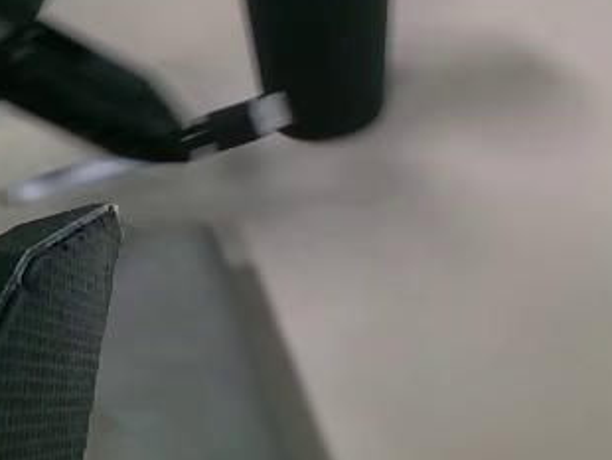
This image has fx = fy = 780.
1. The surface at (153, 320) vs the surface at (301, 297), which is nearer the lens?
the surface at (153, 320)
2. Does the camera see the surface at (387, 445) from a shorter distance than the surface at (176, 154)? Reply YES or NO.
YES
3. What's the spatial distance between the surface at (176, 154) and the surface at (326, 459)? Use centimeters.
approx. 12.9 cm
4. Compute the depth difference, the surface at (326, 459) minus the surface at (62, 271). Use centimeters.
approx. 14.9 cm
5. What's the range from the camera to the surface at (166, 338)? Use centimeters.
approx. 23.0 cm
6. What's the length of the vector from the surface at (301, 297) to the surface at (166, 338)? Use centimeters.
approx. 6.5 cm
